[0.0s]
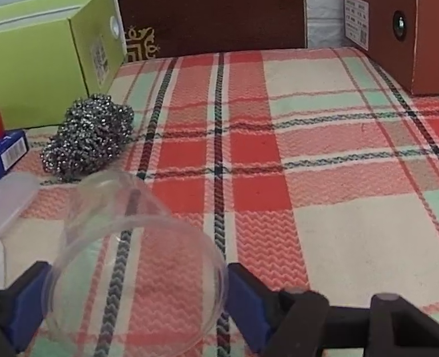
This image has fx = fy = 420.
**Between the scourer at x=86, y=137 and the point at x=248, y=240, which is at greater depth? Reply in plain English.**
Checking the scourer at x=86, y=137 against the point at x=248, y=240, the farther from the camera turns out to be the scourer at x=86, y=137.

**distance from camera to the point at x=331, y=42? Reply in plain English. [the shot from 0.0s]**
The point at x=331, y=42 appears at a camera distance of 491mm.

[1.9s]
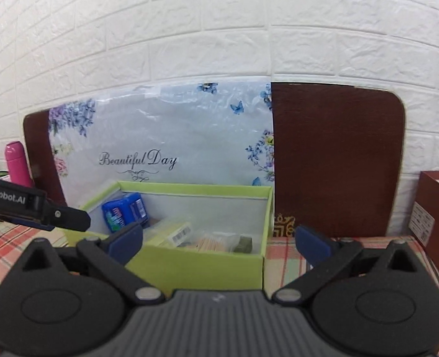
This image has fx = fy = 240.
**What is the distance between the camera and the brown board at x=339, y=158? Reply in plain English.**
The z-distance from the camera to the brown board at x=339, y=158 is 320mm.

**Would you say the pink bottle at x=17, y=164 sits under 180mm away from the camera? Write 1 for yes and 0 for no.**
0

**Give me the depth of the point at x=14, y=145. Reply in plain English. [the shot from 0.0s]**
The z-distance from the camera to the point at x=14, y=145 is 289mm.

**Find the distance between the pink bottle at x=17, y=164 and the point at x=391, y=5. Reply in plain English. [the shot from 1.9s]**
Between the pink bottle at x=17, y=164 and the point at x=391, y=5, the distance is 861mm.

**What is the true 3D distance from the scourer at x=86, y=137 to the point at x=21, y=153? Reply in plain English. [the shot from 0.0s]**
Measured point to point, the scourer at x=86, y=137 and the point at x=21, y=153 are 74mm apart.

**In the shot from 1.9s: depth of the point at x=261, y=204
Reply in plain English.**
Measured from the camera, the point at x=261, y=204 is 358mm away.

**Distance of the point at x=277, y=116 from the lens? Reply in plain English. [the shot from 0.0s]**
In camera coordinates, the point at x=277, y=116 has a depth of 323mm.

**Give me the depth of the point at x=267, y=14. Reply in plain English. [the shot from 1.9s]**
The depth of the point at x=267, y=14 is 293mm.

